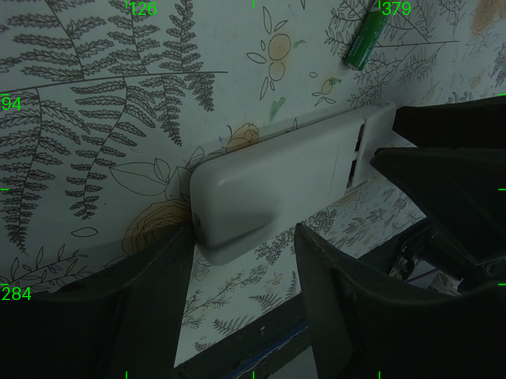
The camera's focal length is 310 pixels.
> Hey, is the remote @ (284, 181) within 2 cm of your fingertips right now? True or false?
False
